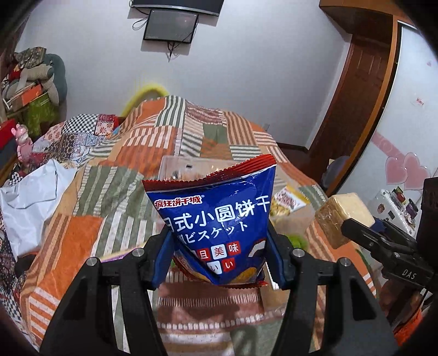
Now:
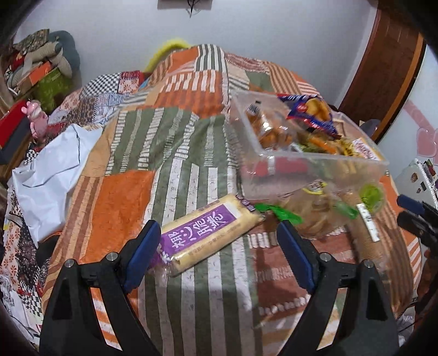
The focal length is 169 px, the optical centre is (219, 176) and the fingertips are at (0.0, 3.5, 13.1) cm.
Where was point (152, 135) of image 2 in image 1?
[105, 190]
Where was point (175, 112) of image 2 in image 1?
[124, 172]
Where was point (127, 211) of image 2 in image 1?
[84, 244]
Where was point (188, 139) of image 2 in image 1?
[128, 197]
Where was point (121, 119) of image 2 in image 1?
[86, 172]
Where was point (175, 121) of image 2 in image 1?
[123, 180]
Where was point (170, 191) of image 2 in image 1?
[111, 235]
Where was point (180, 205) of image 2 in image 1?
[116, 245]
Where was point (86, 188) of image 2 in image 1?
[59, 222]
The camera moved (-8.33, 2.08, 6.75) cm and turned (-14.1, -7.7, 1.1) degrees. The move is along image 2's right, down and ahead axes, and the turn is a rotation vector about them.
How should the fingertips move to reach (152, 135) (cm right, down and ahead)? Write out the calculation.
In image 1: (105, 190)
Lens distortion: too large to triangulate
Estimated depth ~ 23.0 cm
Right of the camera ~ -9.9 cm
Down from the camera ~ -6.1 cm
From the fingertips = (right, down, depth) - fingertips = (-9.9, -6.1, 23.0) - (0.0, 3.5, 13.1) = (-9.9, -9.6, 9.9) cm
If I closed now, would that point be between the fingertips? no
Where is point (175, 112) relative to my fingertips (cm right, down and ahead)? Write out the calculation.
In image 1: (124, 172)
Lens distortion: too large to triangulate
Estimated depth ~ 25.7 cm
Right of the camera ~ -7.2 cm
Down from the camera ~ -10.6 cm
From the fingertips = (right, down, depth) - fingertips = (-7.2, -10.6, 25.7) - (0.0, 3.5, 13.1) = (-7.2, -14.1, 12.6) cm
If I closed now, would that point be between the fingertips? no
